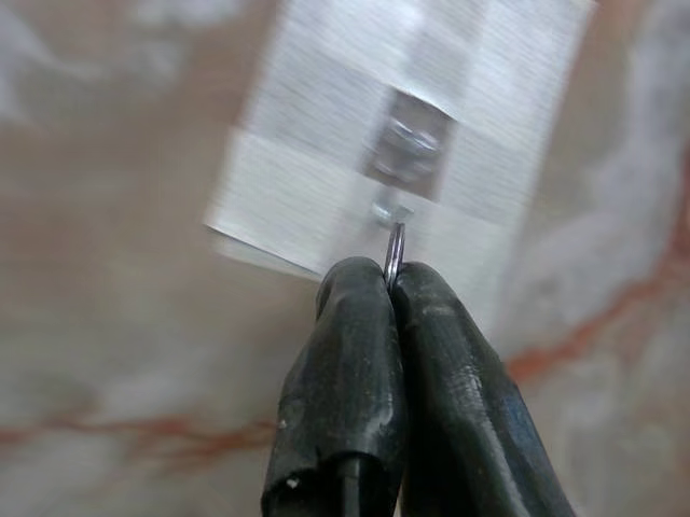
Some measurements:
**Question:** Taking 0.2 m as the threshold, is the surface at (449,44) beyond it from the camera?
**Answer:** Nope.

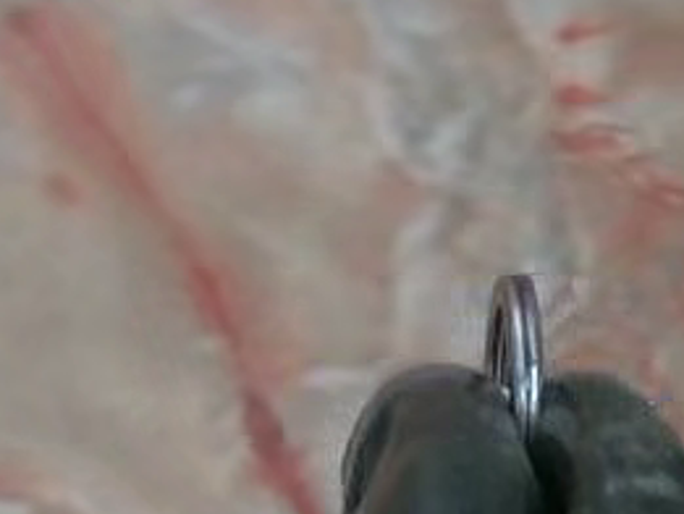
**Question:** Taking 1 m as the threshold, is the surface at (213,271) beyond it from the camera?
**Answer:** Nope.

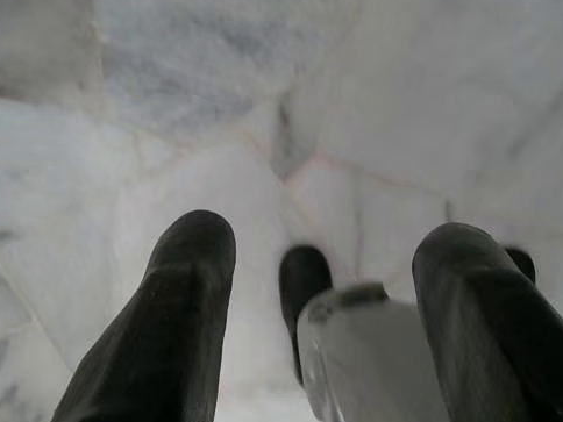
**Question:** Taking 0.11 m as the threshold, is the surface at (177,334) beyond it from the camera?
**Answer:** Nope.

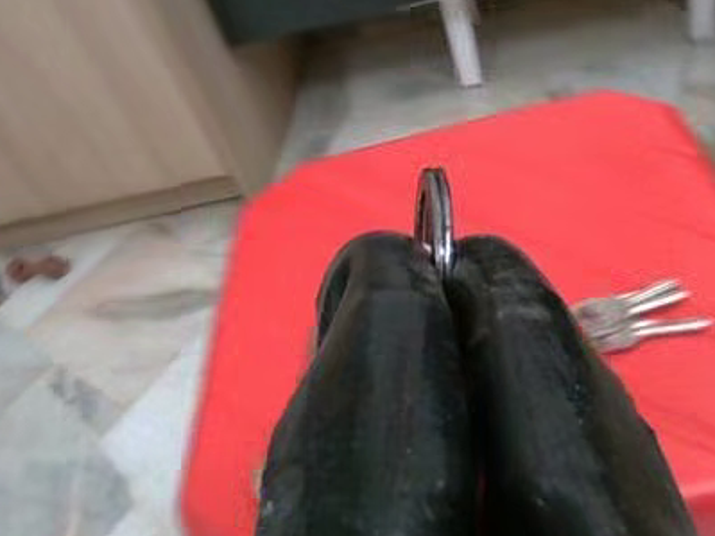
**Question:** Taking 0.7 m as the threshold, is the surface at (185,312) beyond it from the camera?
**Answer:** Yep.

